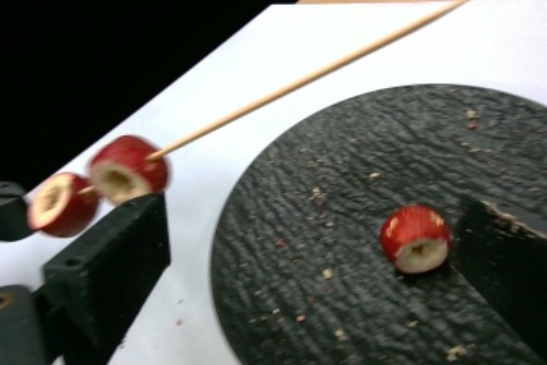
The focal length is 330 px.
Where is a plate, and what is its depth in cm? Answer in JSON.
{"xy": [417, 143], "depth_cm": 20.9}
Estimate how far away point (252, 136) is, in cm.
31.7
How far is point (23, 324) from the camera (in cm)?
5.2
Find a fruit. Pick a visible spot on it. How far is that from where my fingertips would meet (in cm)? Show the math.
Where the fingertips would meet: pixel (311, 201), depth ≈ 11.2 cm
Fruit: pixel (414, 231), depth ≈ 14.8 cm
Forward = object depth − fingertip depth = 14.8 − 11.2 = 3.6 cm
Right of the fingertips ≈ 4.9 cm
Down from the fingertips ≈ 1.6 cm
Straight-line distance = √(forward² + right² + down²) = √(3.6² + 4.9² + 1.6²) = 6.3 cm
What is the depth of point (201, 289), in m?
0.22
